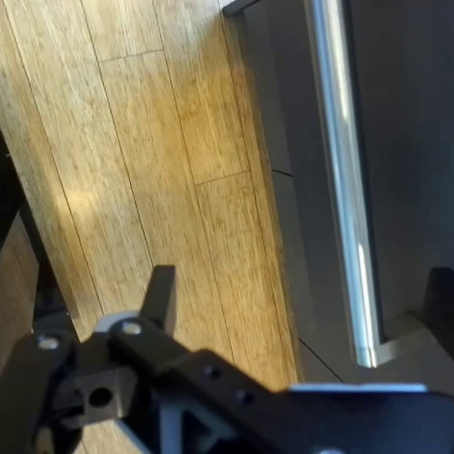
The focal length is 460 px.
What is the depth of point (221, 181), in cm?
105.5
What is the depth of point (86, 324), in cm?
103.6
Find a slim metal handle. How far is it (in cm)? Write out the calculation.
Position in the image: (360, 298)
Endpoints: (331, 185), (362, 181)
Size in the image = sqrt((362 - 331)^2 + (185 - 181)^2) = 31 px
True size: about 1.4 cm
Depth = focal length * true size / size in the image = 460 * 1.4 / 31 = 20.8 cm
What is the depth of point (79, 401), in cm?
11.2
